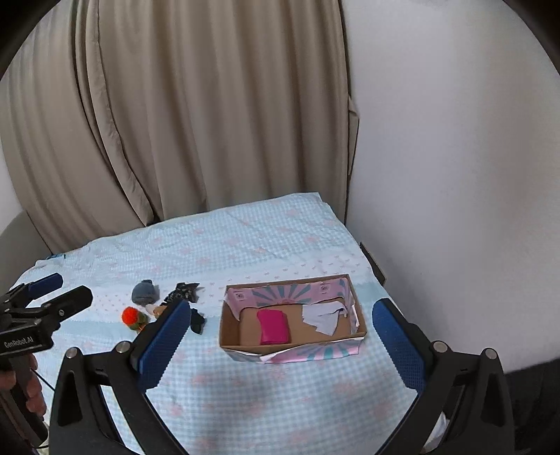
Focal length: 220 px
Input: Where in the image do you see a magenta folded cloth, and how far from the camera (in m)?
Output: column 274, row 326, 0.480 meters
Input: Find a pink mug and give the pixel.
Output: I can't answer that: there isn't a pink mug in the photo.
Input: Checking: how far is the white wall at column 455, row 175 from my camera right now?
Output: 0.388 meters
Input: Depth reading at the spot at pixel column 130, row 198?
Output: 0.837 meters
